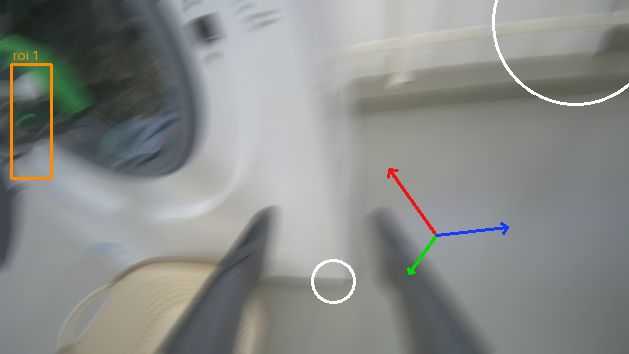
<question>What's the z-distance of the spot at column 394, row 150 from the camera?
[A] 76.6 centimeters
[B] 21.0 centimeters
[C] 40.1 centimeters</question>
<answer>A</answer>
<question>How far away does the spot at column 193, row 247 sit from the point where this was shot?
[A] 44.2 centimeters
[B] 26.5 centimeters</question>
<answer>A</answer>
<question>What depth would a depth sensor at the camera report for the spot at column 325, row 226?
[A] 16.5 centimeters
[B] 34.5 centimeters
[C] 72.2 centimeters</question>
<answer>B</answer>
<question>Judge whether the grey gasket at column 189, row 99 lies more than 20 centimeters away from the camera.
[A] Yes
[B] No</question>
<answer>A</answer>
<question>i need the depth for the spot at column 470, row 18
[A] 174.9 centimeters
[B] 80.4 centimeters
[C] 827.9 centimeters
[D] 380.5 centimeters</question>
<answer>B</answer>
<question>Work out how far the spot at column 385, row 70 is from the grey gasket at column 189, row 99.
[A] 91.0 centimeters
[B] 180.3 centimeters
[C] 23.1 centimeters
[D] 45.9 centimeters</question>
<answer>A</answer>
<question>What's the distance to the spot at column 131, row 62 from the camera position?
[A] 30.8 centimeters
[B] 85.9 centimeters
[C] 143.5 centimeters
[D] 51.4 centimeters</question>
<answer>D</answer>
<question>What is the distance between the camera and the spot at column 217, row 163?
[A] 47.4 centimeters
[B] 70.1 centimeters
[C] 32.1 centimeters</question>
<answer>C</answer>
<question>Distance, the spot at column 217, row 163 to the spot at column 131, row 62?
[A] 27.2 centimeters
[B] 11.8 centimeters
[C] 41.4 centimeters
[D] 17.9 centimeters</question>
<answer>C</answer>
